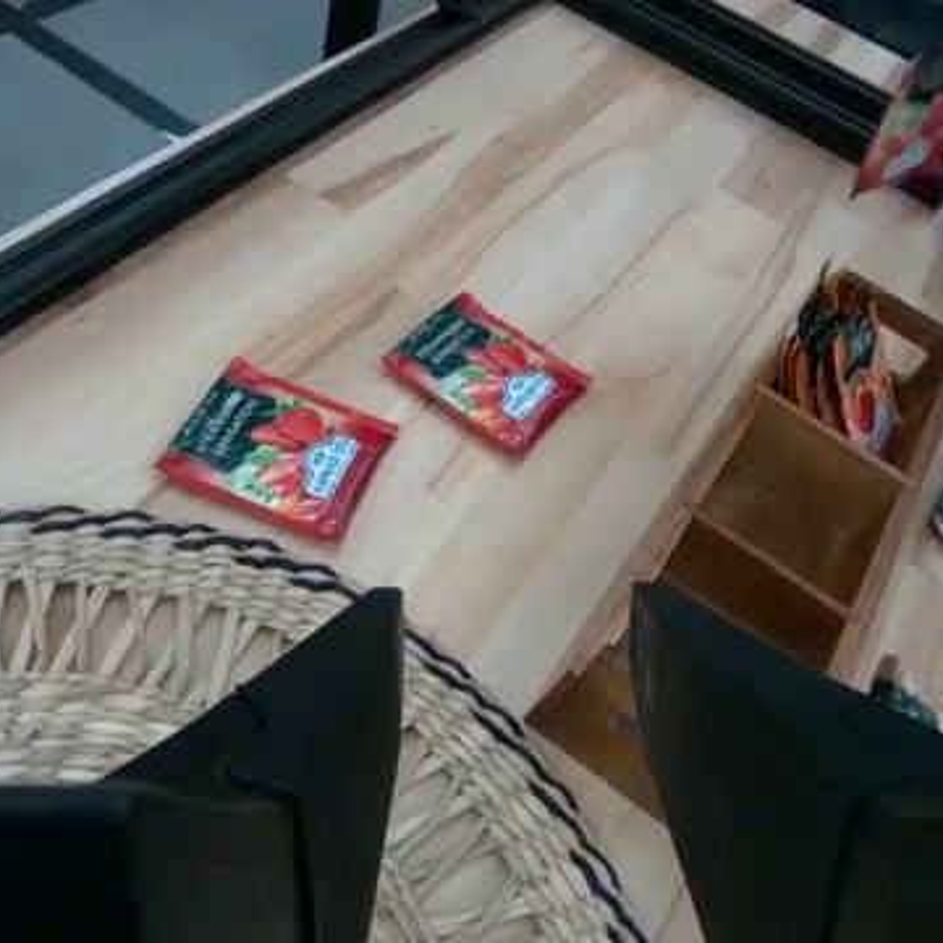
1. Let's figure out how wide the red sachet at pixel (x=273, y=449) is. A rough figure will do. Say it as you would aloud.
Seventy-two millimetres.
